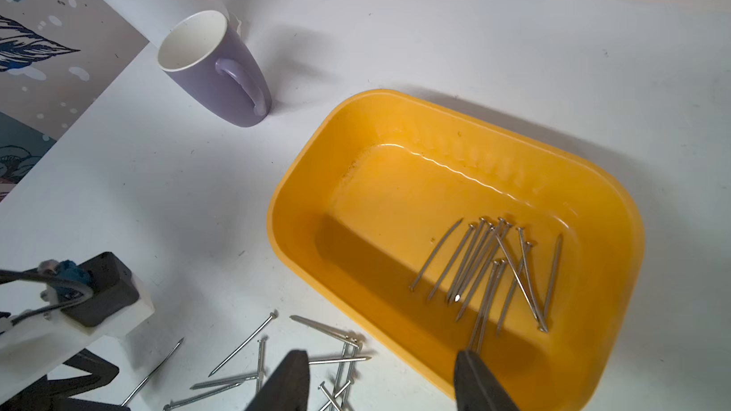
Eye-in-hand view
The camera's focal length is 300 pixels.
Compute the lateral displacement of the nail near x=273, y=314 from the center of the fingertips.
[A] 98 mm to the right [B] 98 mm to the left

B

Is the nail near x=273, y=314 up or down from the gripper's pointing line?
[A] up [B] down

B

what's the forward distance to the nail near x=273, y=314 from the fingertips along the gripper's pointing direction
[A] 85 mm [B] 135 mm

B

